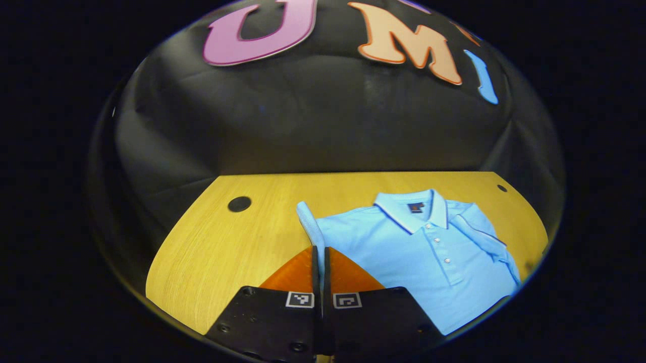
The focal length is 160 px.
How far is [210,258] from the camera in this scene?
6.63 inches

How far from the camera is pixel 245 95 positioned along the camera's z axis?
25.7 cm

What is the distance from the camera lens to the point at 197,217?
0.782ft

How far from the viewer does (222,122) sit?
285 millimetres

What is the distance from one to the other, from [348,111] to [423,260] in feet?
1.084

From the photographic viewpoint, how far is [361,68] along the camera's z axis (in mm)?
241

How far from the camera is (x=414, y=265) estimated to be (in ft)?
0.528

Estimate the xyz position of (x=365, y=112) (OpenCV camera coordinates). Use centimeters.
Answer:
(9.1, -17.8, 30.1)

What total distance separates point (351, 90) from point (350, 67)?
0.061 metres

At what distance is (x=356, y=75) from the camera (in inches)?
9.93

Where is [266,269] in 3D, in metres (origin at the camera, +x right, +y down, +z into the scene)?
(-0.070, 0.118, 0.167)

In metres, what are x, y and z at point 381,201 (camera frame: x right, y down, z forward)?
(0.107, 0.032, 0.278)

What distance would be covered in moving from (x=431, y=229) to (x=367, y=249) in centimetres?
11.8

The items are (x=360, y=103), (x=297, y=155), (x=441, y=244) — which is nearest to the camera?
(x=441, y=244)

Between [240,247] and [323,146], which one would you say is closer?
[240,247]

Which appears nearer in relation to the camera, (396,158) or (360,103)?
(360,103)

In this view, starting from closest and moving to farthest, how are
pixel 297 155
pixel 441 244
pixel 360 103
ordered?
pixel 441 244, pixel 360 103, pixel 297 155

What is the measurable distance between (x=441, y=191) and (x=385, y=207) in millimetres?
188

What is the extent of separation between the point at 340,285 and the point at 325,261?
0.036m

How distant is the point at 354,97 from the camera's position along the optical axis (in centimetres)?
28.2

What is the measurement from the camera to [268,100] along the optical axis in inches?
10.72

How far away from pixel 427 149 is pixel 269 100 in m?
0.407

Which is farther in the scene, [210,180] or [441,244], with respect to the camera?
[210,180]
